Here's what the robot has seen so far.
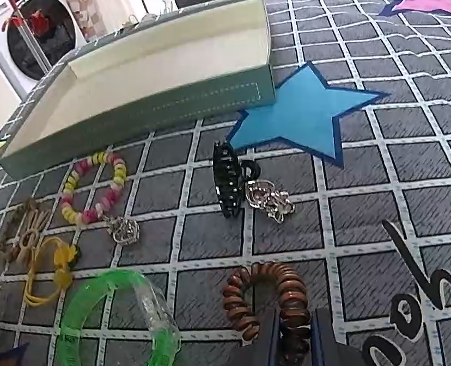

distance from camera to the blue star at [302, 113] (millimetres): 237
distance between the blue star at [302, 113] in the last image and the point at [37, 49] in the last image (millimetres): 1368
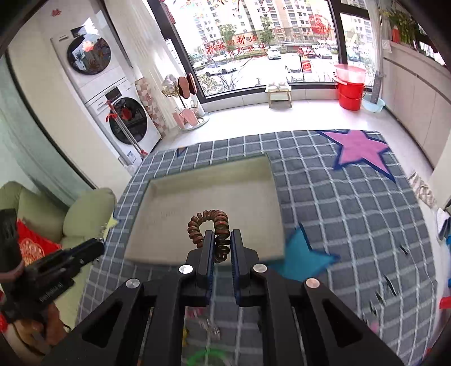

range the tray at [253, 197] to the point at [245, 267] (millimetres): 246
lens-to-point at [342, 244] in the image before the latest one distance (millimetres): 159
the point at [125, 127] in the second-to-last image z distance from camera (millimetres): 271
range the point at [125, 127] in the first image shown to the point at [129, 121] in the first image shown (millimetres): 6
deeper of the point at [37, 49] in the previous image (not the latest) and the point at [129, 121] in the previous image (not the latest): point at [37, 49] in the previous image (not the latest)
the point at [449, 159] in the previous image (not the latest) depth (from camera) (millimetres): 173
